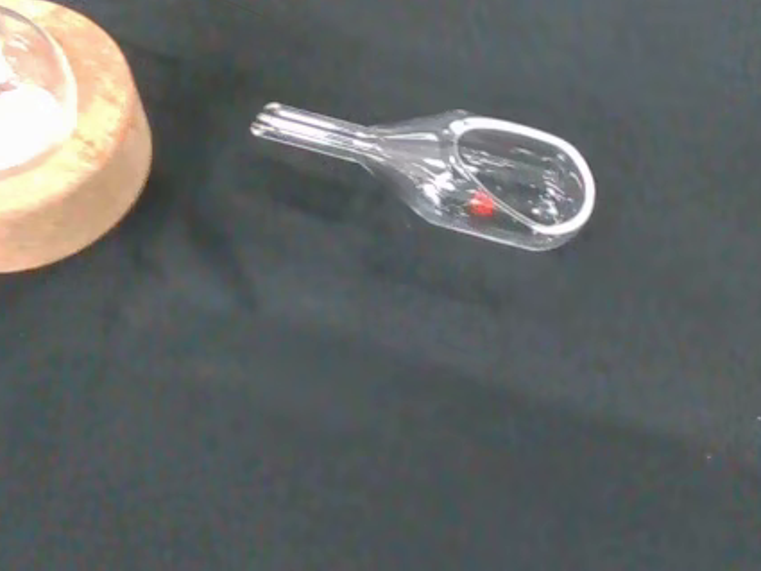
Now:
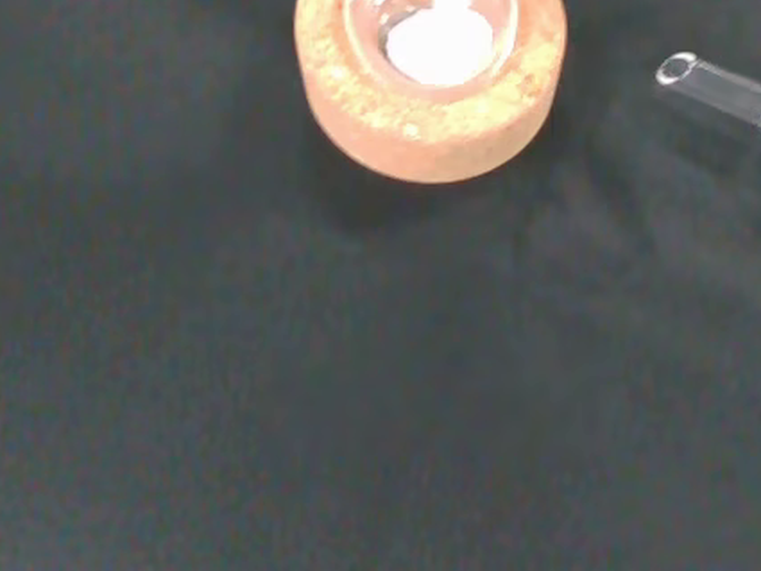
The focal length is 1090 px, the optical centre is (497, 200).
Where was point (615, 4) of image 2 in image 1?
[214, 70]
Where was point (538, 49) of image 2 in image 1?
[100, 114]
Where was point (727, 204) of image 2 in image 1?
[335, 246]
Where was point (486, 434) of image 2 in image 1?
[71, 522]
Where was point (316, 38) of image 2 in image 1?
out of view
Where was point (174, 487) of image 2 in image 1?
out of view
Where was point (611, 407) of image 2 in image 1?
[211, 470]
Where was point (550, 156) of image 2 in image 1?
[146, 226]
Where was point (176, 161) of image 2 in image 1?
out of view
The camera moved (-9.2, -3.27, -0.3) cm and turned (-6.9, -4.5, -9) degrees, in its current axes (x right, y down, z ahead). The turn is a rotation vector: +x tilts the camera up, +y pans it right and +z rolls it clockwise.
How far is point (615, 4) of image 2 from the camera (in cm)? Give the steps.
Same point in image 1: (214, 70)
Lens distortion: small
Corrected for the turn = (214, 70) rotated by (6.9, 4.5, 9) degrees = (332, -99)
Shift in x = 332 - 615 = -283 px
Pixels from centre = 332 - 497 = -165 px
Depth = (focal length * move right - pixels from centre * move ahead) / shift = (1090 * (-9.2) - (-165) * (-0.3)) / (-283) = (-10028 - 49.5) / (-283) = -10077.5 / (-283) = 35.6 cm
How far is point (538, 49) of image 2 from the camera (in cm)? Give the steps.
Same point in image 1: (100, 114)
Lens distortion: small
Corrected for the turn = (100, 114) rotated by (6.9, 4.5, 9) degrees = (216, -70)
Shift in x = 216 - 538 = -322 px
Pixels from centre = 216 - 497 = -281 px
Depth = (focal length * move right - pixels from centre * move ahead) / shift = (1090 * (-9.2) - (-281) * (-0.3)) / (-322) = (-10028 - 84.3) / (-322) = -10112.3 / (-322) = 31.4 cm
